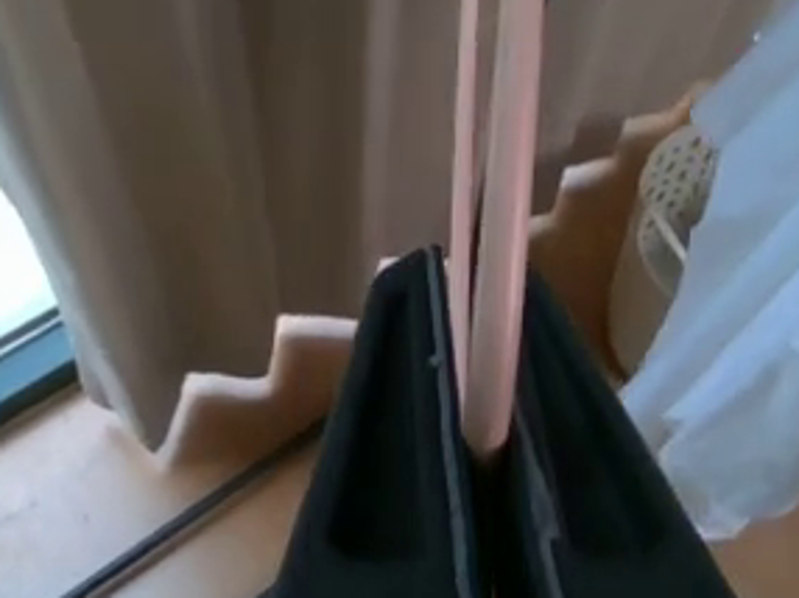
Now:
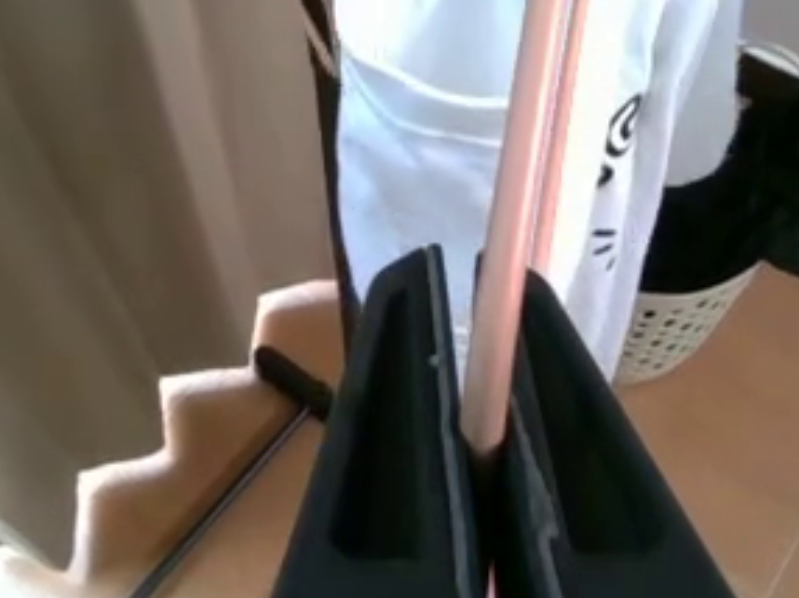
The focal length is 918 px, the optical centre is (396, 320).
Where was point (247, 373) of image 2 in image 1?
[352, 326]
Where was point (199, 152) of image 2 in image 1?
[380, 102]
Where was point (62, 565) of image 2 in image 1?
[154, 448]
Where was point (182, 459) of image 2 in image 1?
[279, 389]
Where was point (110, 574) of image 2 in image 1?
[196, 473]
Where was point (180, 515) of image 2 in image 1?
[268, 435]
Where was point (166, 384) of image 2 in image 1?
[282, 321]
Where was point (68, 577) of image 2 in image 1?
[154, 460]
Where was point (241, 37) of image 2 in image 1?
[437, 11]
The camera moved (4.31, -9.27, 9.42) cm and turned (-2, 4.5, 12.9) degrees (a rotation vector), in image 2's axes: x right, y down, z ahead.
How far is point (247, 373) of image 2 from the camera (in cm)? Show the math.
Match in image 1: (352, 326)
Lens distortion: small
With the camera's turn undone = (352, 326) rotated by (2, -4.5, -12.9) degrees = (279, 312)
Disparity in y = 312 - 373 = -61 px
Pixels from centre = 312 - 320 = -8 px
Depth = (focal length * move down - pixels from centre * move ahead) / disparity = (918 * (-9.27) - (-8) * 9.42) / (-61) = (-8509.86 - (-75.36)) / (-61) = -8434.5 / (-61) = 138.3 cm
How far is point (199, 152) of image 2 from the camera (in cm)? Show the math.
Match in image 1: (380, 102)
Lens distortion: small
With the camera's turn undone = (380, 102) rotated by (2, -4.5, -12.9) degrees = (255, 84)
Disparity in y = 84 - 152 = -68 px
Pixels from centre = 84 - 320 = -236 px
Depth = (focal length * move down - pixels from centre * move ahead) / disparity = (918 * (-9.27) - (-236) * 9.42) / (-68) = (-8509.86 - (-2223.12)) / (-68) = -6286.74 / (-68) = 92.5 cm
